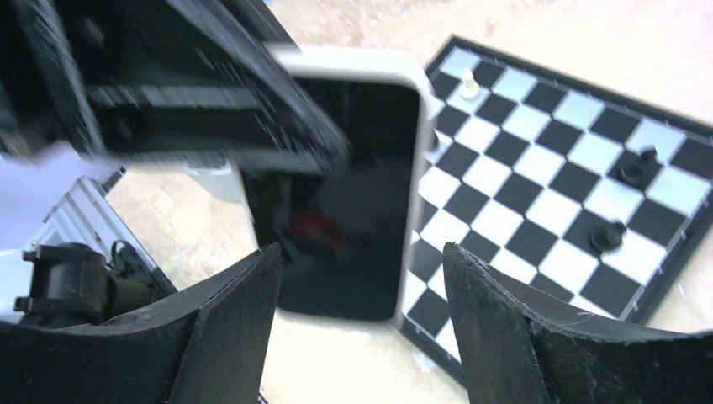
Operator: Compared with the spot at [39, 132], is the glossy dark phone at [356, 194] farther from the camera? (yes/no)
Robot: yes
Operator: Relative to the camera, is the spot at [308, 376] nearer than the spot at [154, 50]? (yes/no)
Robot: no
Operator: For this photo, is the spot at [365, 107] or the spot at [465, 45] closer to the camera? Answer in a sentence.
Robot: Of the spot at [365, 107] and the spot at [465, 45], the one in front from the camera's view is the spot at [365, 107].
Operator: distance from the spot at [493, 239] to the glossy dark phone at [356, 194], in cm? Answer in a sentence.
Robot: The glossy dark phone at [356, 194] lies at a distance from the spot at [493, 239] of about 24.0cm.
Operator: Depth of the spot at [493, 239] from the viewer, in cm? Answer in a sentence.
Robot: Relative to the camera, the spot at [493, 239] sits at a depth of 34.7cm.
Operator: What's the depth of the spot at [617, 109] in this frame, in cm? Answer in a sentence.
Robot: The z-distance from the camera to the spot at [617, 109] is 35.1cm.
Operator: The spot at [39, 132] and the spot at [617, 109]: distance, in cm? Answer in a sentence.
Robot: distance from the spot at [39, 132] to the spot at [617, 109] is roughly 42.8cm
